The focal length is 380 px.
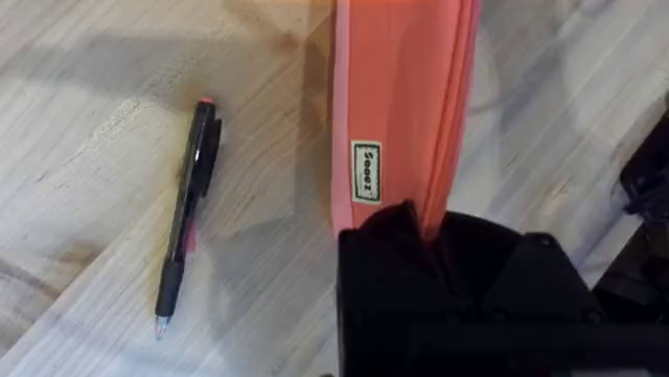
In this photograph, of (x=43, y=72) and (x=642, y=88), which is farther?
(x=642, y=88)

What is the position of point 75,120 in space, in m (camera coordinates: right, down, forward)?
(-0.136, -0.038, 0.203)

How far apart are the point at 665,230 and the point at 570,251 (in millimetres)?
115

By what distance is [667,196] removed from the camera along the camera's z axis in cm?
36.3

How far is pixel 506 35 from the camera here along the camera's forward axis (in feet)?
0.970

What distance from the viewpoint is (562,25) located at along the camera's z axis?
31.5cm

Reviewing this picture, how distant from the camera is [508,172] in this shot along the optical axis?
317 millimetres

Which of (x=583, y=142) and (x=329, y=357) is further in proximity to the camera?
(x=583, y=142)

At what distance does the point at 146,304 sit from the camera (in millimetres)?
229

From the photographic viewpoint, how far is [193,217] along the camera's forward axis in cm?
22.7

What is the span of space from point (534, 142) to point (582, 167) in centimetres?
6.6

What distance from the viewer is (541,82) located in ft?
1.034

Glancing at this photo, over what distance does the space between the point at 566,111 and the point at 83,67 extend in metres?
0.358

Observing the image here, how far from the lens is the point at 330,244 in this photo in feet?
0.877

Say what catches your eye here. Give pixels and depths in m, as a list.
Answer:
- black pen (189, 214): 0.224 m

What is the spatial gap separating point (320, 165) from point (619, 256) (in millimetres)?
341

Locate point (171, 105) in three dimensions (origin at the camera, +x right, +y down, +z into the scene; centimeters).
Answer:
(-9.1, -5.0, 21.8)

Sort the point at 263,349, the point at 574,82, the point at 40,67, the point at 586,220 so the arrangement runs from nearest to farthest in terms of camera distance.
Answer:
the point at 40,67 → the point at 263,349 → the point at 574,82 → the point at 586,220
